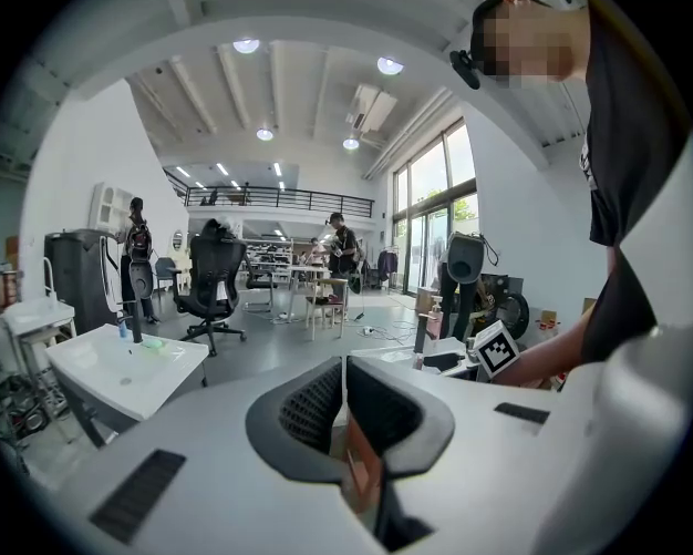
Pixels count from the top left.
| the spot at pixel 385,147 camera range (feet) | 16.1 |
| measured depth of the spot at pixel 465,213 (feet) | 10.4 |
| dist the spot at pixel 388,168 to the spot at pixel 320,172 (feet) | 8.9 |
| nearer of the spot at pixel 388,168 and the spot at pixel 205,295 | spot at pixel 205,295 |
| camera depth of the spot at pixel 320,172 (feet) | 20.2 |
| the spot at pixel 341,125 observed depth (feet) | 16.2 |
